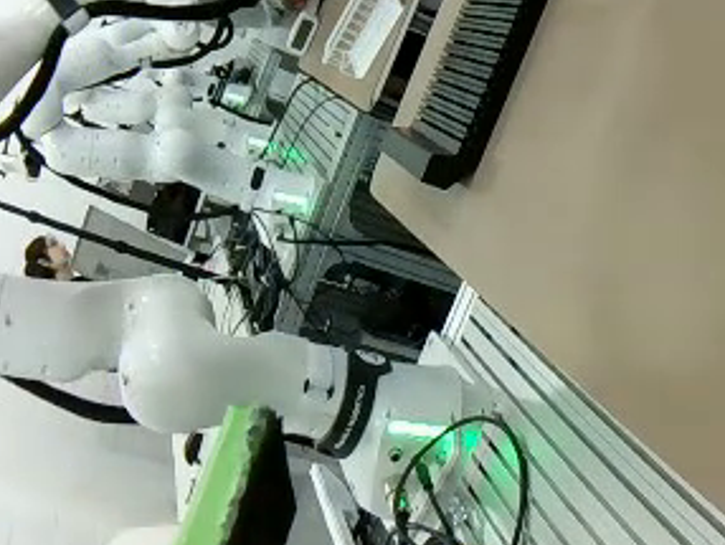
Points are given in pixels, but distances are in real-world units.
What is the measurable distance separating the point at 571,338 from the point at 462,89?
0.37m

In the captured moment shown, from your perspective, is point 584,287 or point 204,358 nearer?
point 584,287

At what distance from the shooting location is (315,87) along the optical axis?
8.384ft

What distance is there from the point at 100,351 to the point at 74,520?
3.48m

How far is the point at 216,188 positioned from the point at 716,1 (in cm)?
163.6

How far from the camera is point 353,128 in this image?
206.5 centimetres

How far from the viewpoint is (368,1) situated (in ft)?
6.98

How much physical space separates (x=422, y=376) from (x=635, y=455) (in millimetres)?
356

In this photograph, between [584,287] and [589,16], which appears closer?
[584,287]

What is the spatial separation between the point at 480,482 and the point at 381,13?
1.31 m

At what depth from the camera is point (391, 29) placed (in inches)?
76.59

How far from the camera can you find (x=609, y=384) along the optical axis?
56.0 cm

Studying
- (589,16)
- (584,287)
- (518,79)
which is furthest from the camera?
(518,79)

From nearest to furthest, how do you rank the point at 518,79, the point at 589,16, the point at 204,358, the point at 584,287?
the point at 584,287, the point at 589,16, the point at 518,79, the point at 204,358

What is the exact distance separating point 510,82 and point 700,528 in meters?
0.45

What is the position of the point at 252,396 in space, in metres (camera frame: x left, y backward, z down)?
(0.121, -0.986, 0.136)

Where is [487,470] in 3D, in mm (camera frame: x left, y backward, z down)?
(-131, -972, 217)

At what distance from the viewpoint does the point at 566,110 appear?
72.6 cm

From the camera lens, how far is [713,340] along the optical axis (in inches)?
18.69

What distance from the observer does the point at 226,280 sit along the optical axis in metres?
2.63

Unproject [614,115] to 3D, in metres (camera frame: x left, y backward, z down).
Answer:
(-0.186, -0.651, -0.116)

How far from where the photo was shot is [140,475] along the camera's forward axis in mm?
4713
